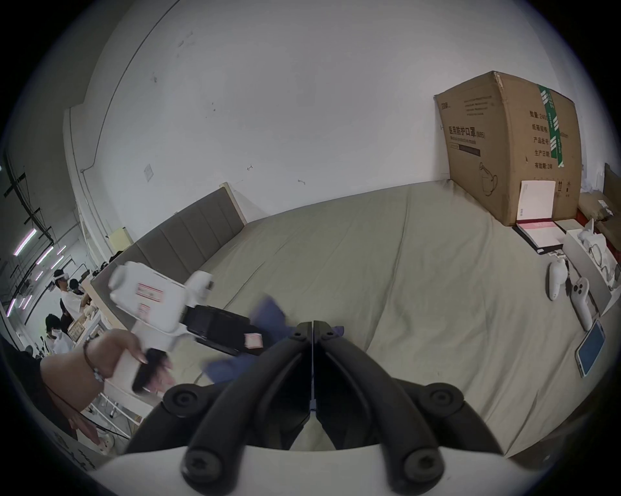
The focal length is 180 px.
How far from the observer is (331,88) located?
2.515 ft

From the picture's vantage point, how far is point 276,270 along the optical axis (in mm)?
639

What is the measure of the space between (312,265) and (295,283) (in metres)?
0.09

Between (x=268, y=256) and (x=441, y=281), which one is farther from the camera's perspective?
(x=268, y=256)

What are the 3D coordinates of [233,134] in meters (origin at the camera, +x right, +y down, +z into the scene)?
(-0.547, -0.807, 1.062)

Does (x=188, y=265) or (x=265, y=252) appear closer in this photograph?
(x=265, y=252)

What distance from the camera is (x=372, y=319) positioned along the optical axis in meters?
0.35

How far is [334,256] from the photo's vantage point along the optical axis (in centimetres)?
58.9

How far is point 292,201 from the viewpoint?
4.106ft

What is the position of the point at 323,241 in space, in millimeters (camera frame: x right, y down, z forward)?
(49, -26, 701)

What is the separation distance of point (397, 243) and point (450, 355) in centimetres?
36.4

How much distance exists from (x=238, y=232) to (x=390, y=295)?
1229 mm

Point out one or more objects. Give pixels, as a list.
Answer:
- shirt (268, 312)
- notebook (537, 235)
- phone (589, 348)

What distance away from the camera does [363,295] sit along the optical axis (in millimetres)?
410

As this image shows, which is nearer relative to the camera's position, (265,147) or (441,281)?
(441,281)

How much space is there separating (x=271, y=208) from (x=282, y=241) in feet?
1.87

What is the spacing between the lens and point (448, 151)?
0.75 meters

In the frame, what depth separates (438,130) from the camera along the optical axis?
2.361ft
